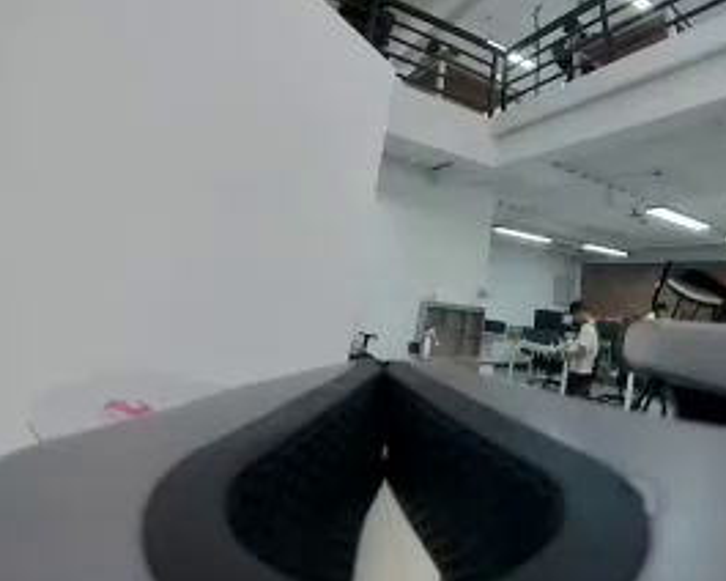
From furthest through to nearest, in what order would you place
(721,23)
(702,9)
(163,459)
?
(702,9), (721,23), (163,459)

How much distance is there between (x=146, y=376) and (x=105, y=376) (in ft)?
0.409

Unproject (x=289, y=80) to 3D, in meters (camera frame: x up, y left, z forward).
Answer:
(0.718, 0.270, 1.305)

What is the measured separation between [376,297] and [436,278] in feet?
2.526

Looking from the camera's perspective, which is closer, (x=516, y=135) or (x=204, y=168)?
(x=204, y=168)

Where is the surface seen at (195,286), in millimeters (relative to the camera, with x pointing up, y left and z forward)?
(-2, 517, 1270)

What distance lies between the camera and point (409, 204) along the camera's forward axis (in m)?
4.417

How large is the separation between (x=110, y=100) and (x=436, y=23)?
121.64 inches

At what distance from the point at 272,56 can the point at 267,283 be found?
0.789 metres

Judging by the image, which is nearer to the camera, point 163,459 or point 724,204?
point 163,459

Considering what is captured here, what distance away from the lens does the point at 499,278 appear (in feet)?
19.429

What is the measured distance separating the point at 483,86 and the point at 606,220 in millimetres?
2844

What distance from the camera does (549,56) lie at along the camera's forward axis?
3193 millimetres

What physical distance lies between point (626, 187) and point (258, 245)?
14.255 feet

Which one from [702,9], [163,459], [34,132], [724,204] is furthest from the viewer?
[724,204]

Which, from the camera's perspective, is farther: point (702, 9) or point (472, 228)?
point (472, 228)

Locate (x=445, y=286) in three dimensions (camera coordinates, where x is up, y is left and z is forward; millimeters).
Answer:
(29, -927, 4720)

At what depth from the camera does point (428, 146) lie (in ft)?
10.518

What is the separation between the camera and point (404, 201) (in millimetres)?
4384

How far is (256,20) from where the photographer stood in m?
1.229

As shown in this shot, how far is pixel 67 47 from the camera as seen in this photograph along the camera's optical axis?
1.011 m

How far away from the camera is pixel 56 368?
1.135 metres

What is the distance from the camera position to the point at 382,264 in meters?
4.370
